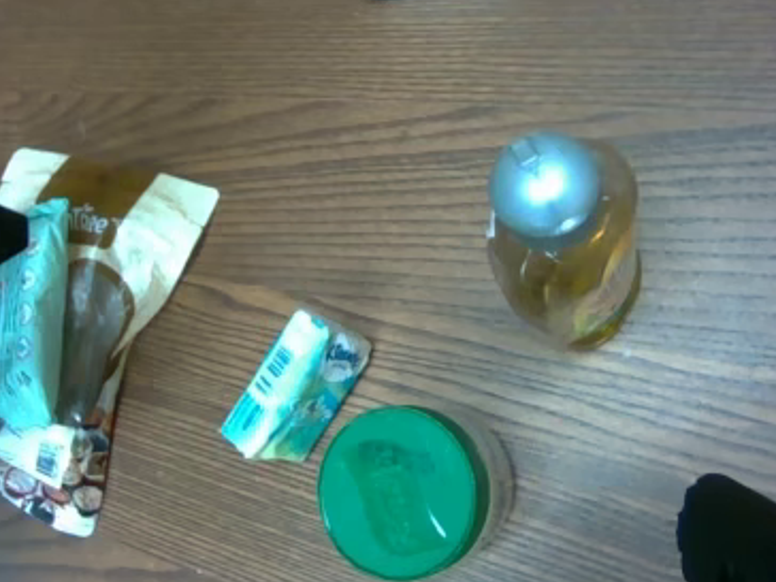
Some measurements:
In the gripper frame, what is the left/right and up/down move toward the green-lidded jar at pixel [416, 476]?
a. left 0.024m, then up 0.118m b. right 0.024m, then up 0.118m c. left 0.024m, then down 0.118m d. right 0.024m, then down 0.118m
d

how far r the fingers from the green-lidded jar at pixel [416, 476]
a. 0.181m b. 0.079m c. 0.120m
a

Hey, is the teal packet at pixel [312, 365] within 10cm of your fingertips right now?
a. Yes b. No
b

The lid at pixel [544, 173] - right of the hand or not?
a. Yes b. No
a

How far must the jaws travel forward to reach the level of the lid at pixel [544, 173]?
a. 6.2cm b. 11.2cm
b

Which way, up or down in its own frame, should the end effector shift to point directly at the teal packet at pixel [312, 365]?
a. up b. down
b

